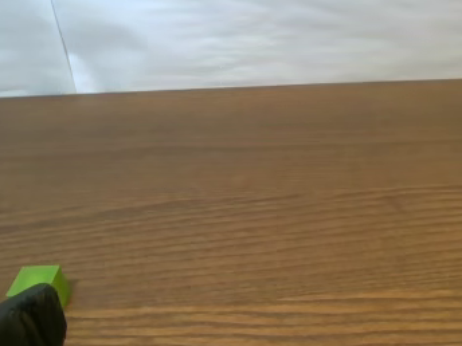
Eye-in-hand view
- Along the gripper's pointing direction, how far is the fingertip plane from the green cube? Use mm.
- Still 160 mm.
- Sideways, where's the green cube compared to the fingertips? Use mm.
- 169 mm to the left.
